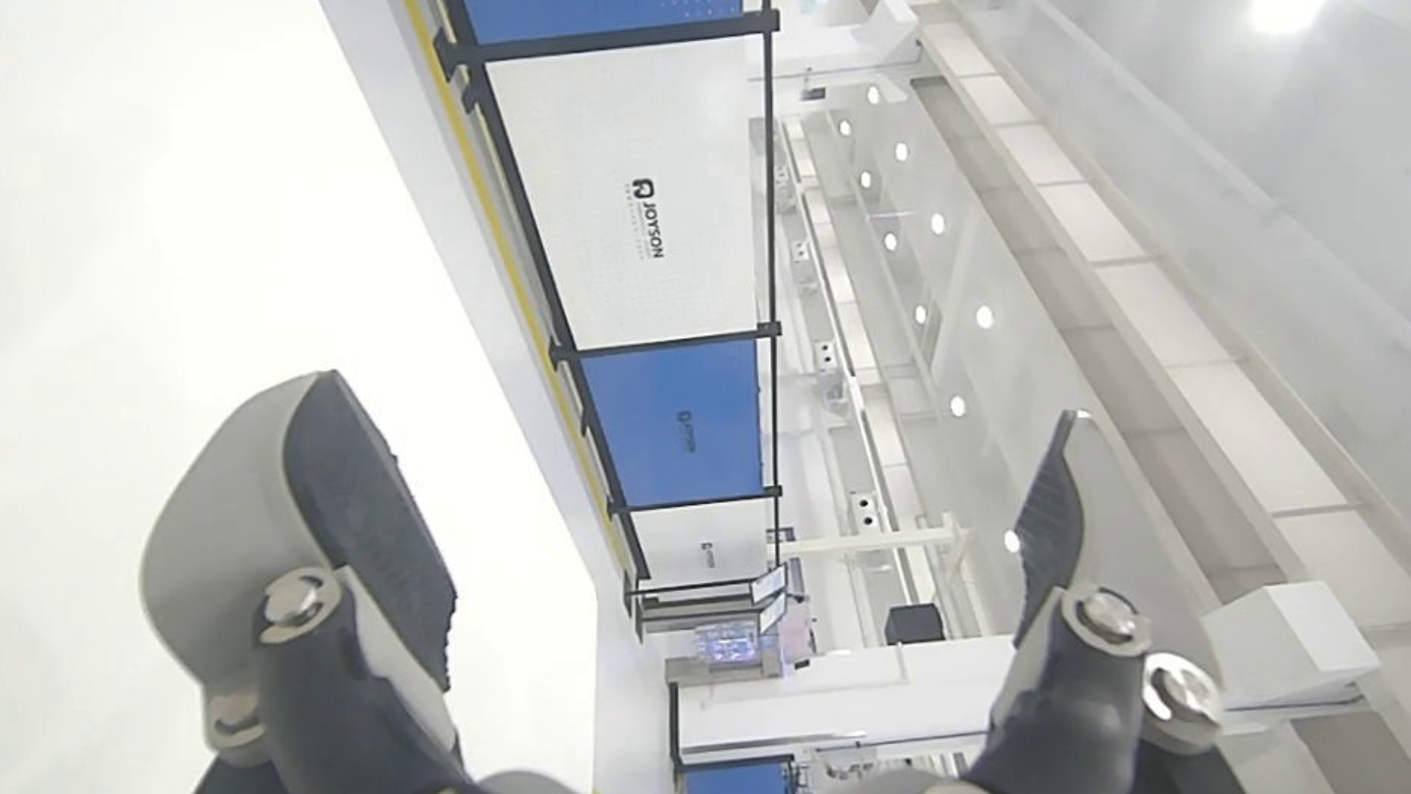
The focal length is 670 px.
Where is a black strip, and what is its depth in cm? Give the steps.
Position in the image: (745, 25)
Endpoints: (458, 58), (779, 20)
Apparent size = √((779 − 458)² + (58 − 20)²) = 323 px
Actual size ≈ 104.9 cm
Depth = focal length × actual size / apparent size = 670 × 104.9 / 323 = 217.6 cm
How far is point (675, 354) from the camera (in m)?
3.03
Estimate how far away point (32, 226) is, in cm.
21.5
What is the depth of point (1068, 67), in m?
6.57
